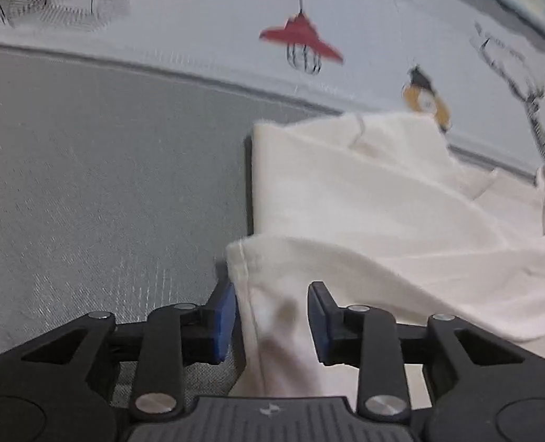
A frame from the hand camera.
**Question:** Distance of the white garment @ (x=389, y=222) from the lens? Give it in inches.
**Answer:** The camera is 9.3 in from the white garment @ (x=389, y=222).

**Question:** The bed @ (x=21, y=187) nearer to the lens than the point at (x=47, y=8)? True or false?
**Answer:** True

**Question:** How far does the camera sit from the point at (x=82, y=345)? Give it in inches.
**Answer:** That's 3.0 in.

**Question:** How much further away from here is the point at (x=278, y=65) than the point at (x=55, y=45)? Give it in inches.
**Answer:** The gap is 2.7 in.

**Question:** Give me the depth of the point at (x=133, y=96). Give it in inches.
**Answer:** 9.4 in or so.

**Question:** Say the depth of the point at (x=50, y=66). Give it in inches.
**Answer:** I'd say 8.7 in.

